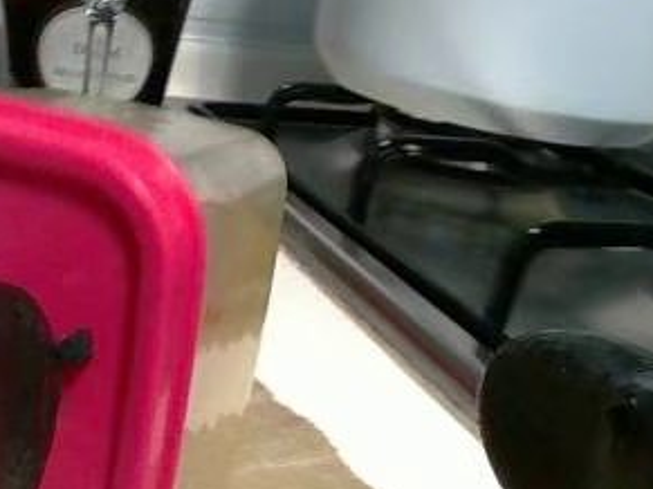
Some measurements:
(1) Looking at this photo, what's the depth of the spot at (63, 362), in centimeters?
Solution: Around 10.5 cm
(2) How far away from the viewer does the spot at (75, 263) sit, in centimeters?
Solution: Around 10.3 cm
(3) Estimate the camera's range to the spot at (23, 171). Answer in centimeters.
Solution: Around 10.1 cm
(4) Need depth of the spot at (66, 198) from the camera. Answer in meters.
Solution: Around 0.102 m
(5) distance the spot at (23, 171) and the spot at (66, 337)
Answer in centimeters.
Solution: Around 2.0 cm
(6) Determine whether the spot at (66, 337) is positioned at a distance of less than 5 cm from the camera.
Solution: No
